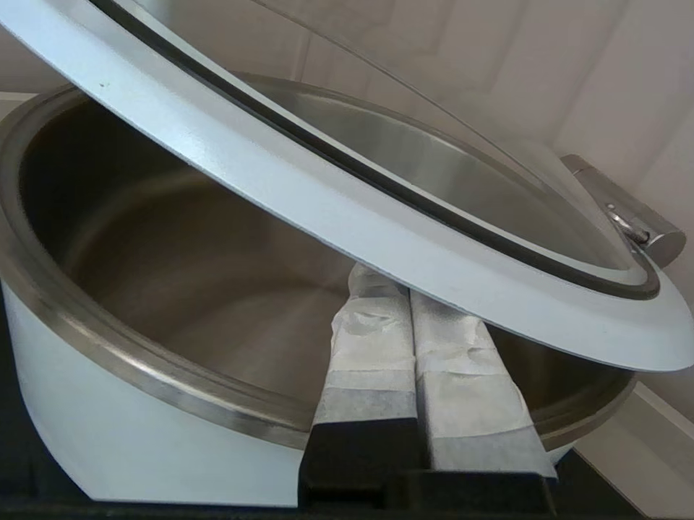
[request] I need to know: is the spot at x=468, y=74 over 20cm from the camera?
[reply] yes
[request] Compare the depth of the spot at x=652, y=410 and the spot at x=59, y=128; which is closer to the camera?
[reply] spot at x=59, y=128
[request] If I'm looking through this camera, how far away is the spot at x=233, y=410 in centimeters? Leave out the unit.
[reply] 11.4
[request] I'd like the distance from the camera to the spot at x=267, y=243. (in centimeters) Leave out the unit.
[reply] 32.1
